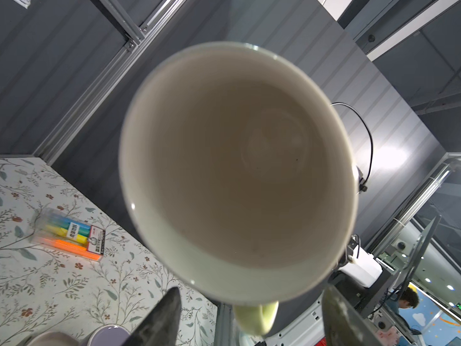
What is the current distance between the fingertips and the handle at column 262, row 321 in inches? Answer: 0.6 inches
